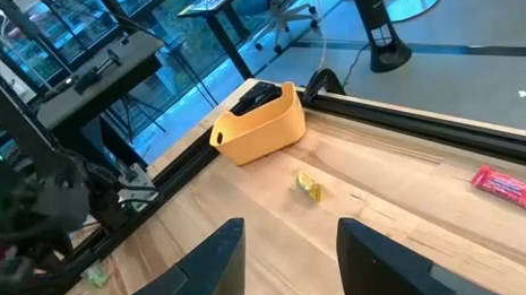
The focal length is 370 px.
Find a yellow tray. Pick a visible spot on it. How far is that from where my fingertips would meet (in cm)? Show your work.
Where the fingertips would meet: at (298, 233), depth ~ 10.9 cm
Yellow tray: at (252, 135), depth ~ 56.4 cm
Forward = object depth - fingertip depth = 56.4 - 10.9 = 45.5 cm
Right of the fingertips ~ -2.5 cm
Down from the fingertips ~ -7.3 cm
Distance = sqrt(forward**2 + right**2 + down**2) = sqrt(45.5**2 + (-2.5)**2 + (-7.3)**2) = 46.1 cm
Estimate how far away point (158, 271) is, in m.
0.53
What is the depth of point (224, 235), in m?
0.09
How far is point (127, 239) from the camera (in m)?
0.64
